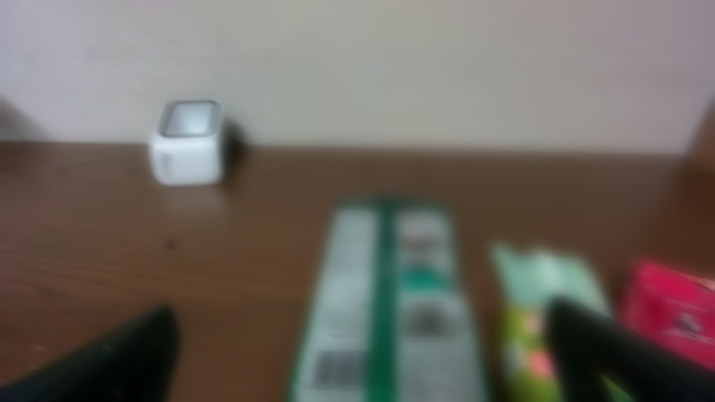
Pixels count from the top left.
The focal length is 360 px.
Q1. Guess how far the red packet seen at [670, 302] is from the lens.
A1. 0.278 m

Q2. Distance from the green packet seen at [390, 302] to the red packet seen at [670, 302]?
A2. 0.217 m

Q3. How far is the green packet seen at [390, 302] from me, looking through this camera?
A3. 0.299 m

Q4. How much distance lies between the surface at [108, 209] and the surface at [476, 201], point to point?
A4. 0.467 m

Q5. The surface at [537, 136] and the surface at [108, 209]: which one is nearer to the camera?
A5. The surface at [108, 209]

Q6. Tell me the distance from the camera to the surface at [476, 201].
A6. 0.478 m

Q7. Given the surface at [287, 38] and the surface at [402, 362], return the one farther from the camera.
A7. The surface at [287, 38]

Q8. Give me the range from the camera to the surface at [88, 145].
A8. 0.611 m

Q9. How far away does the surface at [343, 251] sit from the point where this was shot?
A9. 0.361 m

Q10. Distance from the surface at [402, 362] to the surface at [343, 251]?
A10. 0.133 m

